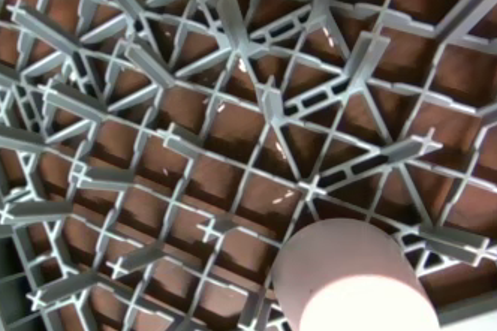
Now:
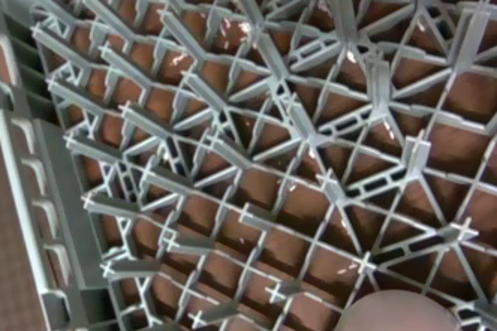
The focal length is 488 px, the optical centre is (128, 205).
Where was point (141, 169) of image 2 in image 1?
[42, 90]
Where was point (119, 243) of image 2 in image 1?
[22, 182]
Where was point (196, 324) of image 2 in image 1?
[117, 273]
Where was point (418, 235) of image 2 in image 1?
[361, 156]
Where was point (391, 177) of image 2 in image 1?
[332, 90]
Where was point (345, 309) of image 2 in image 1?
[283, 243]
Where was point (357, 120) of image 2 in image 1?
[293, 24]
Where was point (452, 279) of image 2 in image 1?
[394, 202]
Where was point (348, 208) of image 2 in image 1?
[284, 128]
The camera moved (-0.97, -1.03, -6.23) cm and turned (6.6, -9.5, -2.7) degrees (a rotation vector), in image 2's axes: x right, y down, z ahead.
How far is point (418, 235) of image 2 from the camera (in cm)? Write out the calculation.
Same point in image 1: (361, 156)
Lens distortion: small
Without the rotation = (361, 156) rotated by (-6.6, 9.5, 2.7) degrees = (470, 225)
Shift in x = 470 − 418 = 52 px
Pixels from centre = 470 − 128 = 342 px
Depth = (focal length × move right − pixels from centre × move ahead) ÷ shift = (488 × (-0.97) − 342 × (-6.23)) ÷ 52 = (-473.36 − (-2130.66)) ÷ 52 = 1657.3 ÷ 52 = 31.9 cm
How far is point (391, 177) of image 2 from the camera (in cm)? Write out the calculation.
Same point in image 1: (332, 90)
Lens distortion: small
Without the rotation = (332, 90) rotated by (-6.6, 9.5, 2.7) degrees = (434, 153)
Shift in x = 434 − 391 = 43 px
Pixels from centre = 434 − 128 = 306 px
Depth = (focal length × move right − pixels from centre × move ahead) ÷ shift = (488 × (-0.97) − 306 × (-6.23)) ÷ 43 = (-473.36 − (-1906.38)) ÷ 43 = 1433.02 ÷ 43 = 33.3 cm
